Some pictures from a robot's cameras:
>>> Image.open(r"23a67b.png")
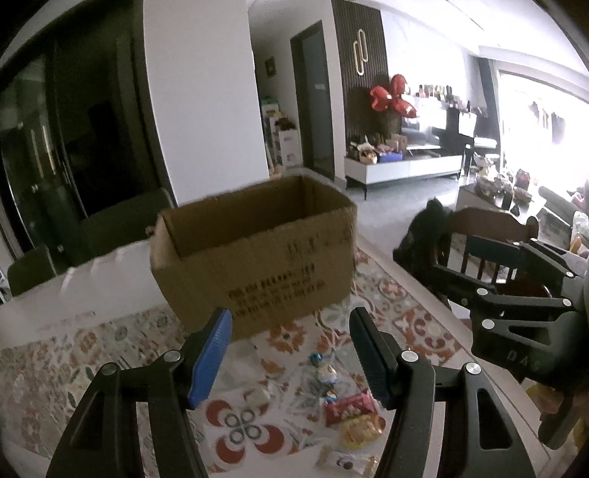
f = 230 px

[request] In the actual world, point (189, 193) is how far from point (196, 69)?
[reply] About 74.3cm
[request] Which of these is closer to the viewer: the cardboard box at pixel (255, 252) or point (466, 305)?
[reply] Point (466, 305)
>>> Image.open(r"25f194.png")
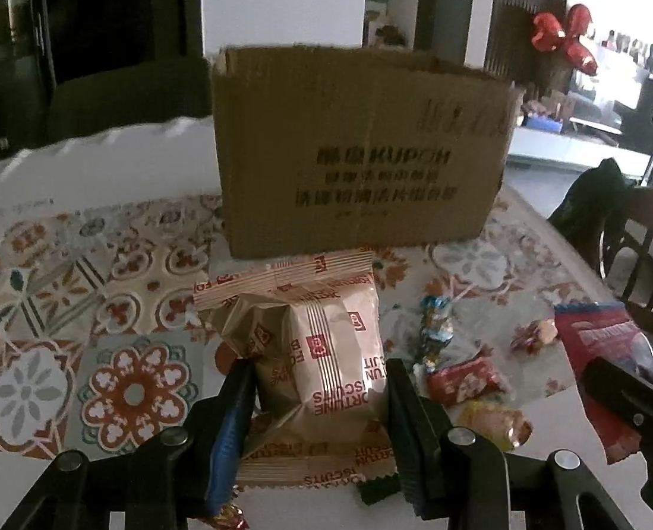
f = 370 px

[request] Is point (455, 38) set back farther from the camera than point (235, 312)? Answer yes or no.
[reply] Yes
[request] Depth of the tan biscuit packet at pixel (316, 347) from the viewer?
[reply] About 10.0cm
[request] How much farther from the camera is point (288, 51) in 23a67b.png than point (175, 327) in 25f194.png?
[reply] 241.0cm
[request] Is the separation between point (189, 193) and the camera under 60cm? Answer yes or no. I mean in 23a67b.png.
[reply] No
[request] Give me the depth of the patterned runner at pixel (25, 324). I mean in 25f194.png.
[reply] About 22.2cm
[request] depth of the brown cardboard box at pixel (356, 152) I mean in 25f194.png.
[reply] About 24.5cm
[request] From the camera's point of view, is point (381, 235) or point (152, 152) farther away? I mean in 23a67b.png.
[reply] Point (381, 235)
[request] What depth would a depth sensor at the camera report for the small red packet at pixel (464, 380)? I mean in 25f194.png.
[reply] About 19.5cm
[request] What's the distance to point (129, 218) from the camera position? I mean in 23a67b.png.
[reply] About 57.6cm
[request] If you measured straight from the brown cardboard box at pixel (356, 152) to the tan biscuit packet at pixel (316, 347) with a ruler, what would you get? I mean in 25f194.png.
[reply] About 17.9cm
